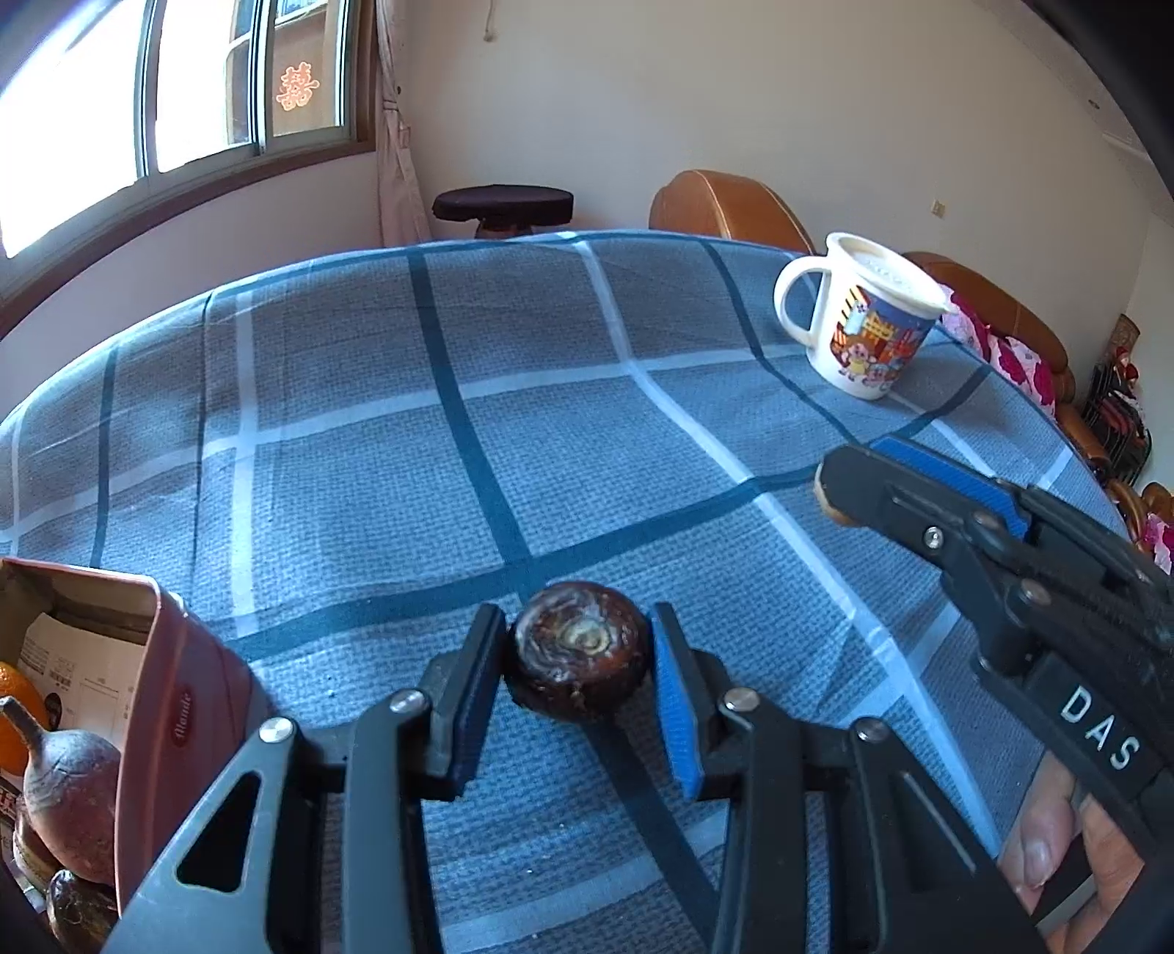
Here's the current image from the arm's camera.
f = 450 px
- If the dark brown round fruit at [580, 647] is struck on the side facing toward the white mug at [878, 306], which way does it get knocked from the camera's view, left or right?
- Left.
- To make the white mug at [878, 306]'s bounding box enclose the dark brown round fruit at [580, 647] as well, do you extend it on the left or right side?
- Left.
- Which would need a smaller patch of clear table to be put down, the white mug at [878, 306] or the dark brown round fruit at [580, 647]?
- The dark brown round fruit.
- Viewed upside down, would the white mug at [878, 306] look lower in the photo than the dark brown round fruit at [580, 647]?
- Yes.
